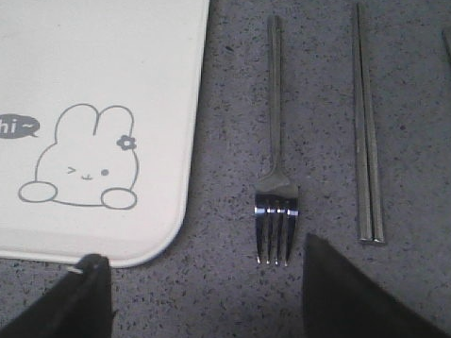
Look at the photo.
Say how the jaws should travel, in their own frame, to arrive at the plate at pixel (x=51, y=61).
=> left by 10.6cm, up by 2.1cm, forward by 21.9cm
Fingertips to the fork at pixel (x=275, y=195): how far?
=> ~15.7cm
